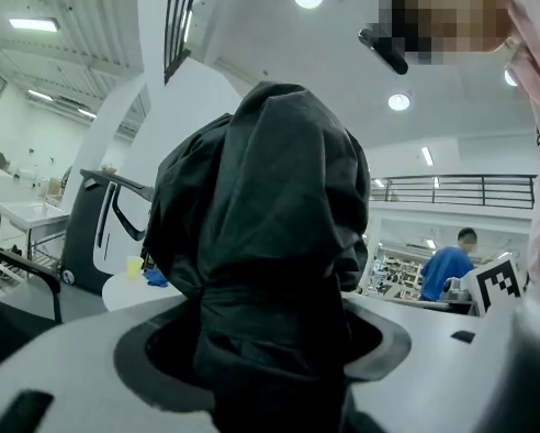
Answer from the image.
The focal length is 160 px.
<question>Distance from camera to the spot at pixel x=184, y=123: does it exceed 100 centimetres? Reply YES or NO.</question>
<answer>YES</answer>
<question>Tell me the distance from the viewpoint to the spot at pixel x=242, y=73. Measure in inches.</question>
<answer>191.9 inches</answer>
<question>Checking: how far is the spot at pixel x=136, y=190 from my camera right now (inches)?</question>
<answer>46.7 inches</answer>
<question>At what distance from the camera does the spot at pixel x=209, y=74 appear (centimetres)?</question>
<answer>256.0 centimetres</answer>
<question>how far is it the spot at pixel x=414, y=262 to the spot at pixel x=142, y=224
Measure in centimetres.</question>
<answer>559.6 centimetres</answer>
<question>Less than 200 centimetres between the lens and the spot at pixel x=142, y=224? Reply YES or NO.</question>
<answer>YES</answer>
